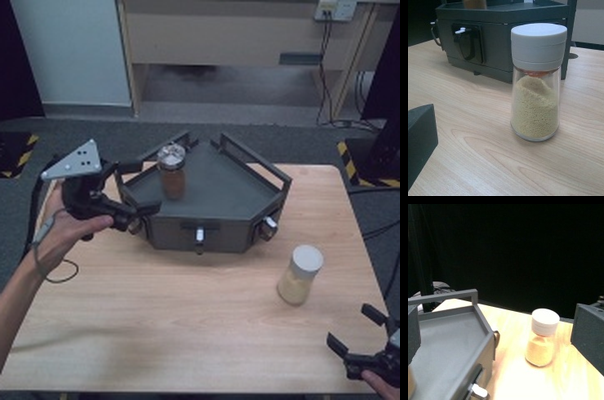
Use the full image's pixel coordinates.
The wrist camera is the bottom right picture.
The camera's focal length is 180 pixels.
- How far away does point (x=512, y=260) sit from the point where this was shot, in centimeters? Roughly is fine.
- ~123 cm
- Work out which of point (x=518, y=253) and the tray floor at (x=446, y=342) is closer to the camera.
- The tray floor at (x=446, y=342)
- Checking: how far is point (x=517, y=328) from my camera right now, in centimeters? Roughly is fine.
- ~60 cm
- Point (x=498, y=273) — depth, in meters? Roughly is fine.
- ~1.31 m
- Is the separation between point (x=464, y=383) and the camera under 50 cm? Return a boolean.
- True
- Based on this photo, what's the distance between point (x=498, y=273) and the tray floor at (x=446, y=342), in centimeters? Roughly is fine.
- ~103 cm
